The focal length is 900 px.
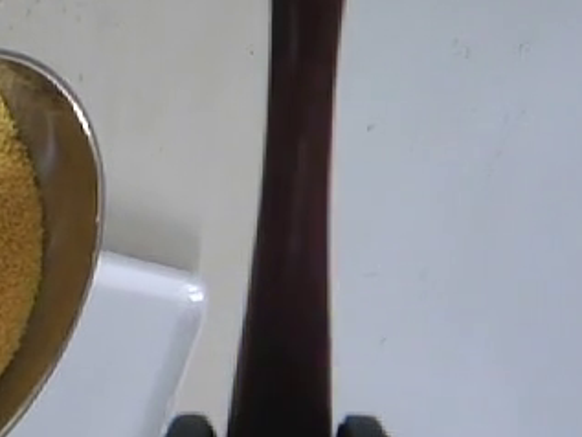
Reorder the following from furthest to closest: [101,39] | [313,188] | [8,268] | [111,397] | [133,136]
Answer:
[111,397] → [133,136] → [101,39] → [8,268] → [313,188]

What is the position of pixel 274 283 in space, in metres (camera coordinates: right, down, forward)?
(-0.002, 0.007, 0.101)

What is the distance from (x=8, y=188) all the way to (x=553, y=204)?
0.341 m

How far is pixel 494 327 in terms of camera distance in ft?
1.894

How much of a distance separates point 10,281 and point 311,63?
0.788 ft

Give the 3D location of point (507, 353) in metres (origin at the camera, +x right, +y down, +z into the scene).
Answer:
(0.138, 0.086, 0.578)

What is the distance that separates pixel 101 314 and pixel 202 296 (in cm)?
9.8

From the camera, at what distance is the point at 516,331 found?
571 millimetres

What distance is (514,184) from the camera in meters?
0.547

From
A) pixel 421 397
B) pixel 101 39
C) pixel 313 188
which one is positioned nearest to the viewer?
pixel 313 188

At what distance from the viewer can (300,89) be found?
10.0 cm

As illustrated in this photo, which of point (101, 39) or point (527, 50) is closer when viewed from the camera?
point (101, 39)

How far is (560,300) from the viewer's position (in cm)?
55.3

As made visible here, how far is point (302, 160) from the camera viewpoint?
0.100 m

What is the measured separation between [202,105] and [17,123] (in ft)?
0.708

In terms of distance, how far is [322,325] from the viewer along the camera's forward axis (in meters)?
0.102

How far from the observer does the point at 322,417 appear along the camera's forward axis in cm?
10.2

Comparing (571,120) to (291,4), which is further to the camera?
(571,120)

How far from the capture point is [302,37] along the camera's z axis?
100 mm

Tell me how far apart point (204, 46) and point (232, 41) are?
0.105 feet

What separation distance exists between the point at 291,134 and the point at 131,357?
437 mm

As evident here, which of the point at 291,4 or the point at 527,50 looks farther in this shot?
the point at 527,50

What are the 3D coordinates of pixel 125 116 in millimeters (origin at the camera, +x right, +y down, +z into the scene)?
(-81, -50, 442)
